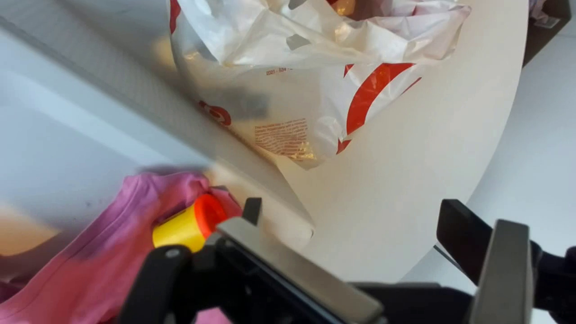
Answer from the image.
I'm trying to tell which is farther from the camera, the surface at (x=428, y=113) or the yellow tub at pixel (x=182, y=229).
The surface at (x=428, y=113).
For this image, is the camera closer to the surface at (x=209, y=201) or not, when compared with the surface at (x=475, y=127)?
Yes.
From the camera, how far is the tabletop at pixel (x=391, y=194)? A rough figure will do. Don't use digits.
Twenty-six inches.
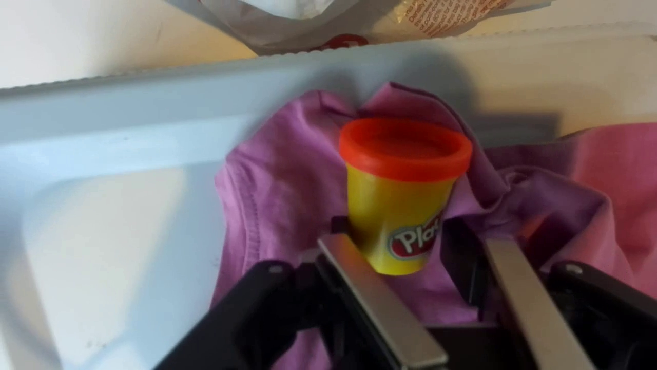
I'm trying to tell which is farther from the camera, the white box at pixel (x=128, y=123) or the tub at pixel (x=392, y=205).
The white box.
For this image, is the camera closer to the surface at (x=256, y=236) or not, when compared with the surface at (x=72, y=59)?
Yes.
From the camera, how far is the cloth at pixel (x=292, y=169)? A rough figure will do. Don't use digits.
Seven inches.
